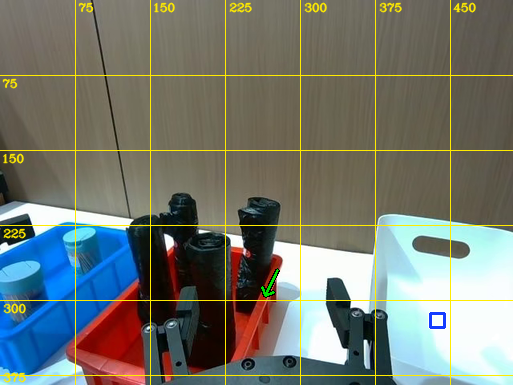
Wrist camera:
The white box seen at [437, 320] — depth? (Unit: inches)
17.5 inches

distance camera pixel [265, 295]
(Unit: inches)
15.6 inches

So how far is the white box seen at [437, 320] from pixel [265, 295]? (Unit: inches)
10.1 inches

